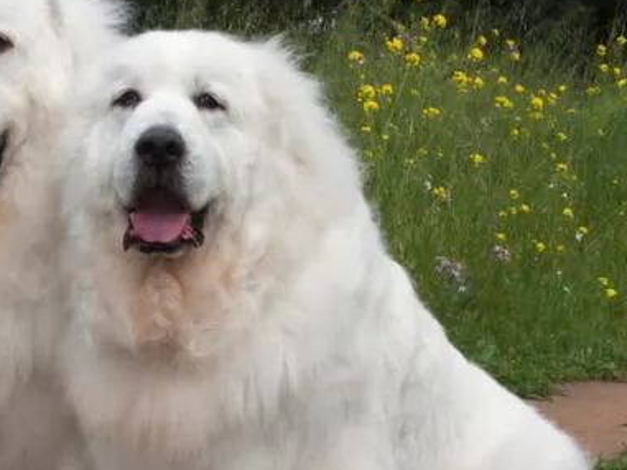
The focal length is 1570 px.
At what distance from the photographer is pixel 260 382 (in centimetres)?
310

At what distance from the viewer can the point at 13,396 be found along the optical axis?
10.9ft

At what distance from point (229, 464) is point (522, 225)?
502cm

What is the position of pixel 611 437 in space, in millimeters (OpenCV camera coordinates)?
(1042, 717, 5657)

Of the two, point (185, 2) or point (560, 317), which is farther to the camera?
point (185, 2)

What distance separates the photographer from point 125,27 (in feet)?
12.6

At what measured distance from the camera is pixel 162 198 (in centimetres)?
310

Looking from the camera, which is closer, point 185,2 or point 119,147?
point 119,147

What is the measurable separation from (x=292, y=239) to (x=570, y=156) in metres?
5.97

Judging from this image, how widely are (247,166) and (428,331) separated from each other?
0.63m

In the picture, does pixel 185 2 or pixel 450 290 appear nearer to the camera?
pixel 450 290

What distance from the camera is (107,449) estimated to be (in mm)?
3165

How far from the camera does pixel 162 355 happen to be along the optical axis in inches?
124

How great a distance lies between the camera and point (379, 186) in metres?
7.61

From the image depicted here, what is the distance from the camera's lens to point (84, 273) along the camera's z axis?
3183 millimetres

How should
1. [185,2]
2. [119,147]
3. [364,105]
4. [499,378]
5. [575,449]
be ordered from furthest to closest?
[185,2], [364,105], [499,378], [575,449], [119,147]

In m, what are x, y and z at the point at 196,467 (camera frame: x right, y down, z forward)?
(-0.23, 0.46, 3.11)

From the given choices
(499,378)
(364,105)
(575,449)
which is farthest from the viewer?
(364,105)

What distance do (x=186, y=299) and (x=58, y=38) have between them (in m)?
0.77

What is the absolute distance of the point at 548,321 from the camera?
23.8 ft

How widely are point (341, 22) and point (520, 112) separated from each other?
1.54 metres

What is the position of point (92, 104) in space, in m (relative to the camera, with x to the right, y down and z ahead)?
(-0.46, -0.28, 3.28)

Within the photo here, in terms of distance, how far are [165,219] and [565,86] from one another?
23.3ft
